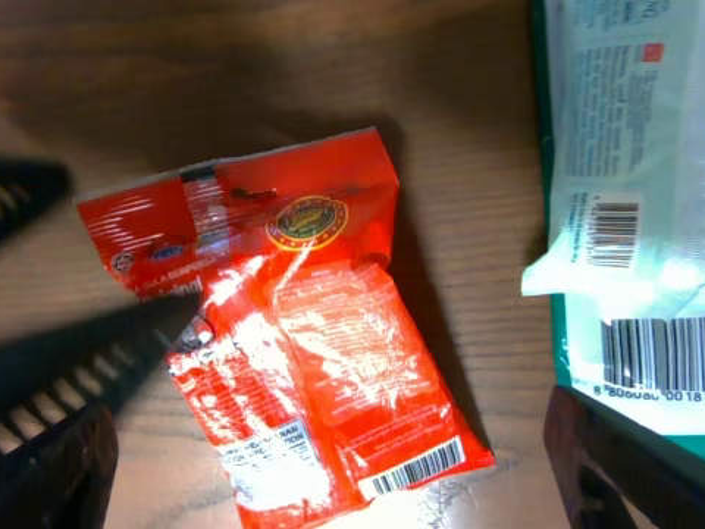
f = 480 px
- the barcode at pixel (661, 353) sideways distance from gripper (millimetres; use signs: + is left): -125
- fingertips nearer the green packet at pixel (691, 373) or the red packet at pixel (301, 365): red packet
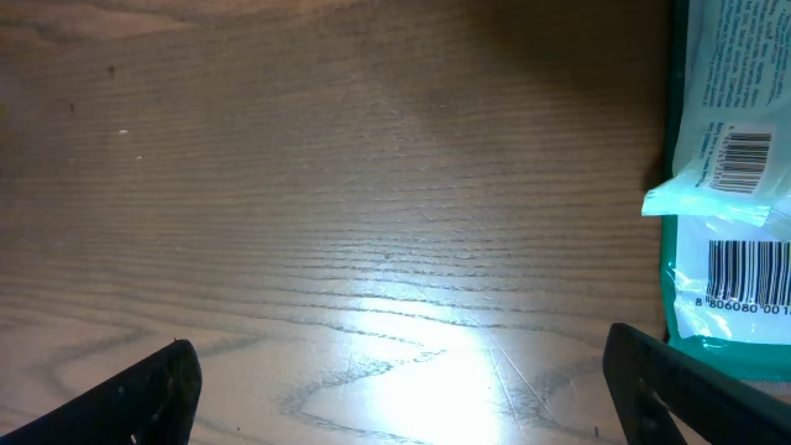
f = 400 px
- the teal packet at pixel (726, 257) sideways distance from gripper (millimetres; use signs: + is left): -142
